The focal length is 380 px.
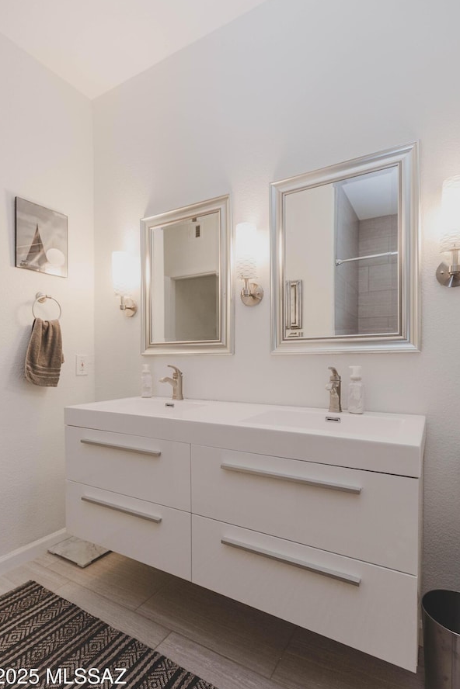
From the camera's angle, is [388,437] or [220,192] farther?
[220,192]

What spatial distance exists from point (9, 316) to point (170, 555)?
1.34 metres

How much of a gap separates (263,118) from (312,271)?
752 mm

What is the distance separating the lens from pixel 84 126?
2251mm

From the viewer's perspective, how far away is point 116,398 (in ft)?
7.30

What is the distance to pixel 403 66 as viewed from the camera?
1406 millimetres

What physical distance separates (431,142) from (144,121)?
1500 mm

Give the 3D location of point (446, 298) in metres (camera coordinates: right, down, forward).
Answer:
(0.76, -0.16, 1.34)

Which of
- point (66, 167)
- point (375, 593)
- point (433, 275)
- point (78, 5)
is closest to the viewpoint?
point (375, 593)

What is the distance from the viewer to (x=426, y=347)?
4.50ft

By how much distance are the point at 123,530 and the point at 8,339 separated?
3.53ft

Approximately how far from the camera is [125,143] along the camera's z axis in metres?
2.16

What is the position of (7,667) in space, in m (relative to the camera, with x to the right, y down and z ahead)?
(-0.73, 1.06, 1.25)

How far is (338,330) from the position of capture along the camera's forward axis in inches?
60.6

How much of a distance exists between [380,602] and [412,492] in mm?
304

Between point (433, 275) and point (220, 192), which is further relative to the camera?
point (220, 192)

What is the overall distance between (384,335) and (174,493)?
0.96 m

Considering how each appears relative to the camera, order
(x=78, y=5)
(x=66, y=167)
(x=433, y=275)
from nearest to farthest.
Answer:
(x=433, y=275) → (x=78, y=5) → (x=66, y=167)

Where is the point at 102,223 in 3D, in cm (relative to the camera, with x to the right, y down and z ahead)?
(-78, -74, 228)

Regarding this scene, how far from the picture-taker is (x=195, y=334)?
1.91 m

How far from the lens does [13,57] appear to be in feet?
6.09

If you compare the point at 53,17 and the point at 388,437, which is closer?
the point at 388,437

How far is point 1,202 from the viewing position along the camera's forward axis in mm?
1814
